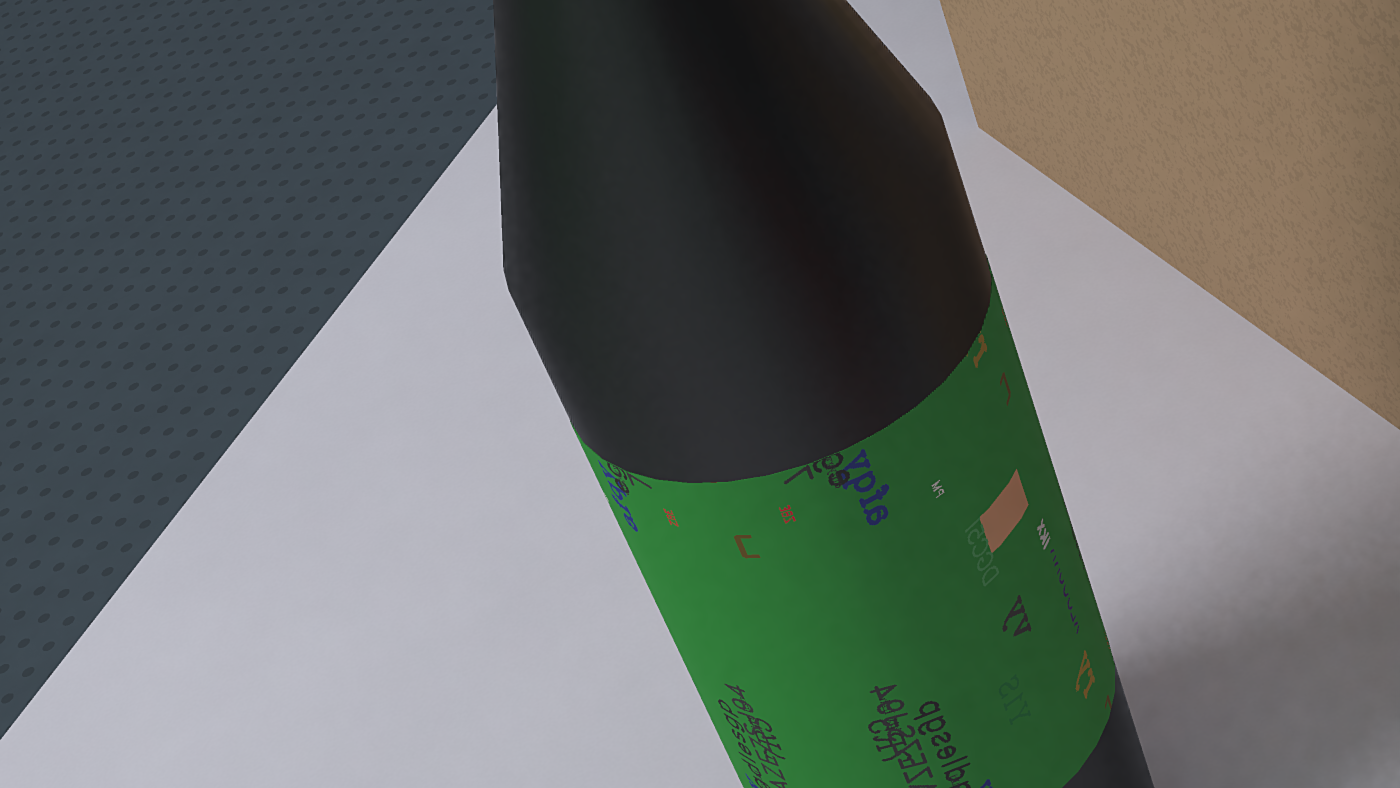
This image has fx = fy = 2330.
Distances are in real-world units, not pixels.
> How far is point (x=967, y=710) from point (x=991, y=281)?
0.060 metres
> What depth does the camera see point (x=979, y=89) at?
0.537 metres
> So how far away from us is point (x=963, y=479) in this picture?
0.301 metres
> Which has the larger distance to the camera, point (x=991, y=281) or point (x=1111, y=309)?
Point (x=1111, y=309)
> Could you check if point (x=20, y=103) is closer to the camera than 1 metre? Return a boolean.
False
